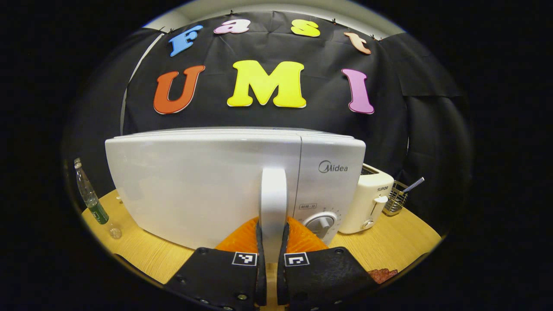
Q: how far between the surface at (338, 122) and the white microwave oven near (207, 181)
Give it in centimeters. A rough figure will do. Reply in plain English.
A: Roughly 56 cm.
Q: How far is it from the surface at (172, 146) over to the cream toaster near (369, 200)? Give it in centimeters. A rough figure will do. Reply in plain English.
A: Somewhere around 31 cm.
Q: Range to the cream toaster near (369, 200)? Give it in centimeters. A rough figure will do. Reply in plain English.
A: It's 20 cm away.
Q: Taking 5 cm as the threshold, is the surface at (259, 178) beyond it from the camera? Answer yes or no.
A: Yes
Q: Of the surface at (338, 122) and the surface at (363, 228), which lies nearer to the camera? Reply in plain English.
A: The surface at (363, 228) is nearer the lens.
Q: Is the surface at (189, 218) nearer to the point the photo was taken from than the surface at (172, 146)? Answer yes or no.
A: No
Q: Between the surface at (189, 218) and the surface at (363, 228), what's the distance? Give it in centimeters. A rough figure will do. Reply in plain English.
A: About 33 cm apart.
